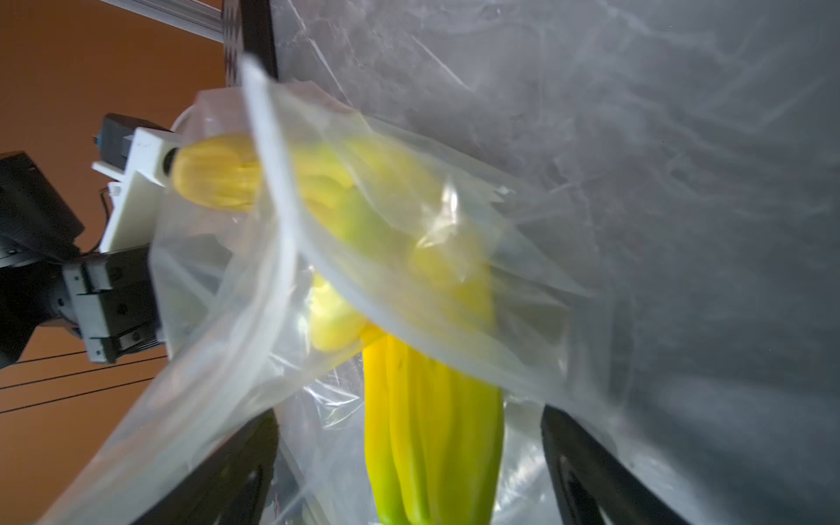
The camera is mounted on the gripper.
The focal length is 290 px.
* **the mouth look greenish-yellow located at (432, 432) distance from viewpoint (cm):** 10
